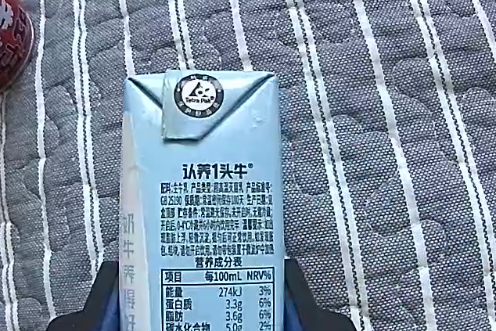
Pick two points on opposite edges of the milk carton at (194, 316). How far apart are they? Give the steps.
True span: about 3.5 cm
Edge pixels: (120, 316), (284, 316)
Span in pixels = 284 - 120 = 164 px
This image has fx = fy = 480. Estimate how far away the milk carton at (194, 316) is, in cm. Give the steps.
Depth = focal length * true span / span in pixels = 480 * 3.5 / 164 = 10.2 cm
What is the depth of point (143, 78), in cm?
10.7
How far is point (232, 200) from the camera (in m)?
0.101
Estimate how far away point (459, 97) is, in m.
0.140
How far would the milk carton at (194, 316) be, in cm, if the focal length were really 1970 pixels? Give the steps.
Depth = focal length * true span / span in pixels = 1970 * 3.5 / 164 = 42.0 cm
